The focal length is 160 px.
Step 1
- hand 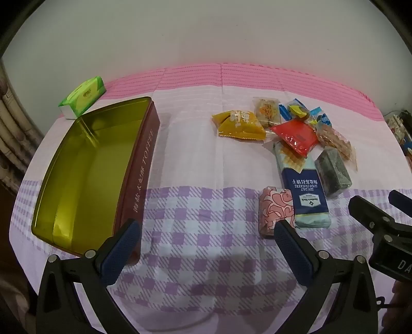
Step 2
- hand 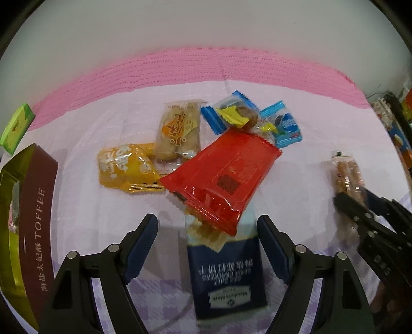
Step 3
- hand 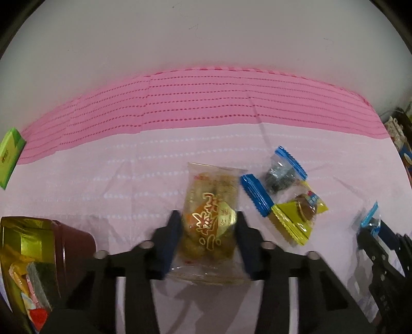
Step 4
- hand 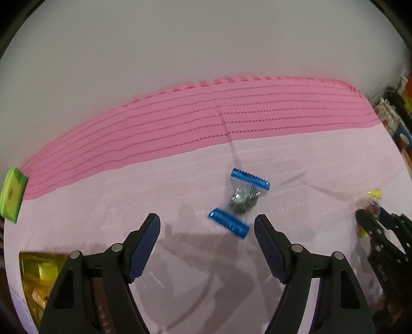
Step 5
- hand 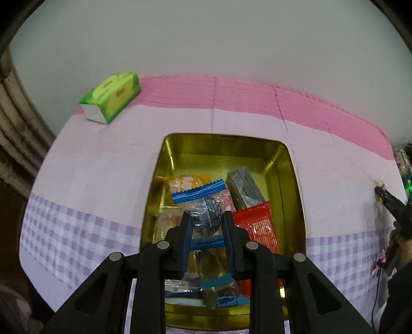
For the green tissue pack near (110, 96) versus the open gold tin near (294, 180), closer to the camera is the open gold tin.
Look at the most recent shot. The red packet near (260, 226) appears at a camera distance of 17.1 centimeters.
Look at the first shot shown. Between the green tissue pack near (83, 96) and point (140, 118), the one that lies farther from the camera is the green tissue pack near (83, 96).
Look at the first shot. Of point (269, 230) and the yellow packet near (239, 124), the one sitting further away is the yellow packet near (239, 124).
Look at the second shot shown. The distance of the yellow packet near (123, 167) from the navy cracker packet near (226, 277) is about 11.4 centimeters.
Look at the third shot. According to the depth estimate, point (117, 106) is 19.1 centimeters from the camera.
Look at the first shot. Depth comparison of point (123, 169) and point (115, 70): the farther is point (115, 70).
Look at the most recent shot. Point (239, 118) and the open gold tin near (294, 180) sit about 18.5 centimeters from each other.
